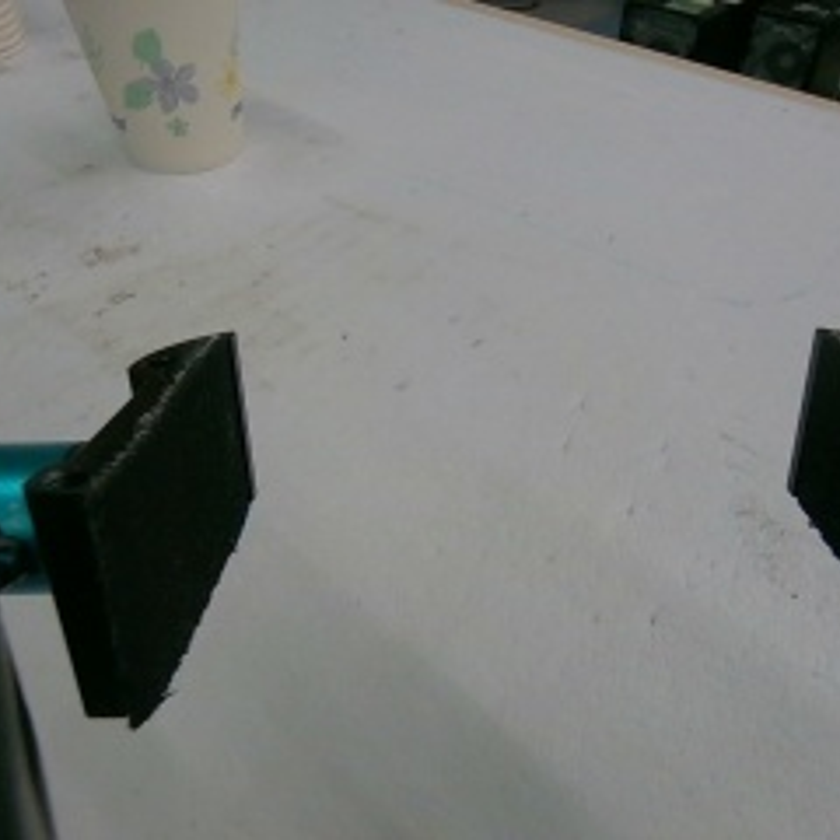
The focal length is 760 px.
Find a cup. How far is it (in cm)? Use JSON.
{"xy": [159, 50], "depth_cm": 29.4}
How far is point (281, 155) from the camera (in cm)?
34.7
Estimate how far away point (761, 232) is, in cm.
31.0
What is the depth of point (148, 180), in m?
0.328
